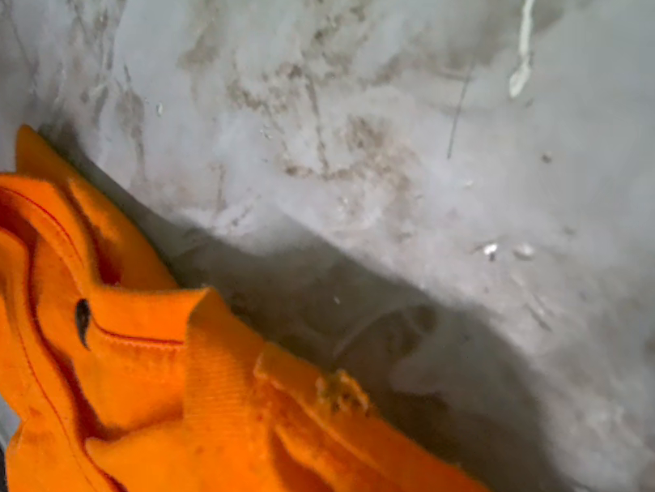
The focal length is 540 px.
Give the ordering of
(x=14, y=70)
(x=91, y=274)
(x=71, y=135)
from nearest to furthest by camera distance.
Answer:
(x=91, y=274)
(x=71, y=135)
(x=14, y=70)

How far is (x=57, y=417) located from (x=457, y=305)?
18.9 centimetres

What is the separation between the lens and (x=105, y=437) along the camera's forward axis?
0.200 metres

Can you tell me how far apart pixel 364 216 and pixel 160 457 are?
9.3cm

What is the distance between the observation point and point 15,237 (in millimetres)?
210

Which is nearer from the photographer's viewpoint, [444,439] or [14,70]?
[444,439]

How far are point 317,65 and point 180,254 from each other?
78 mm

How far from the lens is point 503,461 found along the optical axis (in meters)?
0.093

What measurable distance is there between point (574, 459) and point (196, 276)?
113 millimetres

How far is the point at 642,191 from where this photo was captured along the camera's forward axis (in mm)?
66

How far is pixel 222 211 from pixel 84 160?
3.27 inches

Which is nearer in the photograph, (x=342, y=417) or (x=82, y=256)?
(x=342, y=417)

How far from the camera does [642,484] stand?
7.4cm

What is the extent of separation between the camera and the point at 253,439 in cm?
10.1

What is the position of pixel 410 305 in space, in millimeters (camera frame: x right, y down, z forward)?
(16, 10, 102)

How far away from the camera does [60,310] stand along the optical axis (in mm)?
203

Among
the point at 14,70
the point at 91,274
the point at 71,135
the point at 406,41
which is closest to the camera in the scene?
the point at 406,41

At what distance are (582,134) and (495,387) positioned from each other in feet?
0.140

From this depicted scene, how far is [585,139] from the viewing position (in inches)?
2.76

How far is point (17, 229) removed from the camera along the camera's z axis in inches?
8.23

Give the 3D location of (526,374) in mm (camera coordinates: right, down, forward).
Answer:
(33, 20, 85)

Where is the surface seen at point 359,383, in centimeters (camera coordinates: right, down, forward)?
(0.8, 2.8, 11.7)

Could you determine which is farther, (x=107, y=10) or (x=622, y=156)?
(x=107, y=10)
